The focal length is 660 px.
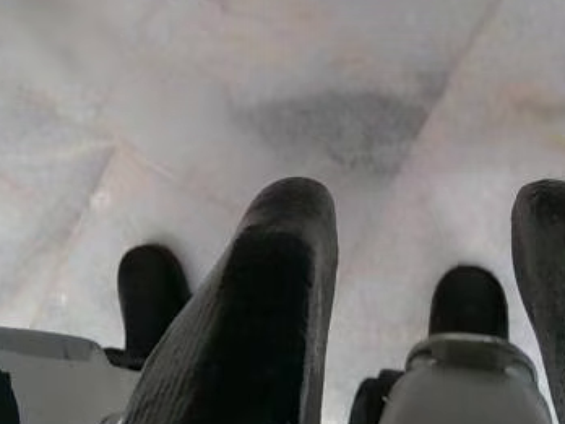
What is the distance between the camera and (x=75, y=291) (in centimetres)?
72.3

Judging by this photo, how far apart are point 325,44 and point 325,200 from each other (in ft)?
1.97

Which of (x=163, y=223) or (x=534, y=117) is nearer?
(x=534, y=117)

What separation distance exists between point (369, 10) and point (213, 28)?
16.8 centimetres

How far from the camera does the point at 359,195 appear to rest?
2.156ft

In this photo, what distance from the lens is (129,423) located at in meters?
0.07

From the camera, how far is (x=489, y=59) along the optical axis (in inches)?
24.84

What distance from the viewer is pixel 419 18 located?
2.122 feet

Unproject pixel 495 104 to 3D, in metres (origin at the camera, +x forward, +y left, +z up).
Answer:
(0.629, -0.212, 0.106)

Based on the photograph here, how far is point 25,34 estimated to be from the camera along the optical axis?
2.454ft

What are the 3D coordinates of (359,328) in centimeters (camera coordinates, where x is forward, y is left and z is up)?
(65.5, -7.7, -11.4)

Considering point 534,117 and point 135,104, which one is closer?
point 534,117

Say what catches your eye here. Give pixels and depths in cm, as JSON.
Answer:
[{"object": "tiled floor", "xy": [345, 15], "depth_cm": 66.4}]

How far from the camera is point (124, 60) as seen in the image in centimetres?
71.8

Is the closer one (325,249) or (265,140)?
(325,249)

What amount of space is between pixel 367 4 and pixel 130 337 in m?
0.40

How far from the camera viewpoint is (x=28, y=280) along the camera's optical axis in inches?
29.00

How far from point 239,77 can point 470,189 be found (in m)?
0.27
